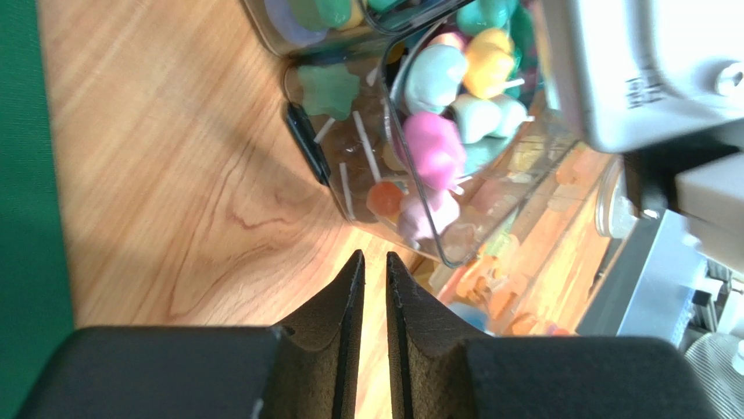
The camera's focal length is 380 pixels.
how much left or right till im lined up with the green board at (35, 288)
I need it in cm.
Left 9.6 centimetres

